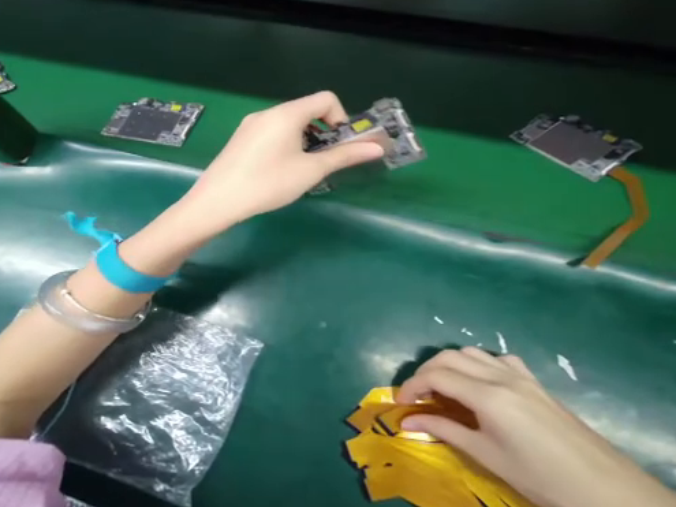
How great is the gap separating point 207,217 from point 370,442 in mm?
235

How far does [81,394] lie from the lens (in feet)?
1.040

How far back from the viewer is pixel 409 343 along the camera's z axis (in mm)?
347

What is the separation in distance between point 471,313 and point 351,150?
191mm

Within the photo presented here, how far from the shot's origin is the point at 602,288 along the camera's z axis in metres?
0.367

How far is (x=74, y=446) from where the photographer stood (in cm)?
30.3

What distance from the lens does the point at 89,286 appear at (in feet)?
0.810

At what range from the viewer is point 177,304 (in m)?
0.348

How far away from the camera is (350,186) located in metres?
0.409

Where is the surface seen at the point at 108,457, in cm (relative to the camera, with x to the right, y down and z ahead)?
(-16.6, 19.2, 30.0)

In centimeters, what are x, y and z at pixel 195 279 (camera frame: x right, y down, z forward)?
(-12.5, 3.0, 35.9)

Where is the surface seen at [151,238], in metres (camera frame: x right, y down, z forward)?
(-0.111, -0.012, 0.237)

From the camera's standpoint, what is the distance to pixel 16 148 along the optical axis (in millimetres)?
346

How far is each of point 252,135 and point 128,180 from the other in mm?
200

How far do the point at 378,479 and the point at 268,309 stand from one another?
0.163 metres

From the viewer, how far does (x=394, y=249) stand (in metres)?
0.370
